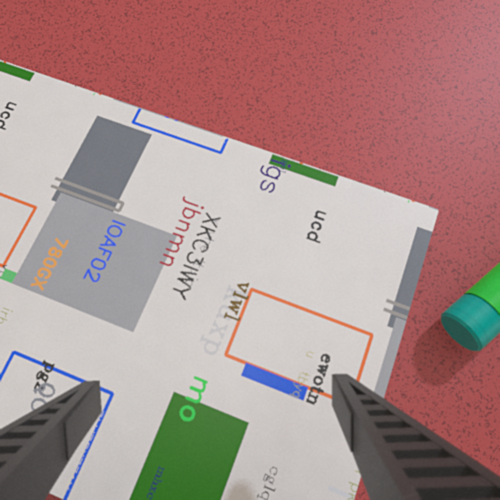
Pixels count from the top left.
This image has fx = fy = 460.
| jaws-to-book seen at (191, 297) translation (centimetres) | 1.2 to the left, then 1.7 up, then 4.3 forward |
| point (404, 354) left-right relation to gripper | right |
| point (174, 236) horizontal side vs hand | left |
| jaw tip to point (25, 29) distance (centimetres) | 21.1 |
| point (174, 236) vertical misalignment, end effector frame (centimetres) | 3.9 up |
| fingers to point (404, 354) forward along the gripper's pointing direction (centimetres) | 5.8 |
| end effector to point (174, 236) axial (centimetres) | 5.2 |
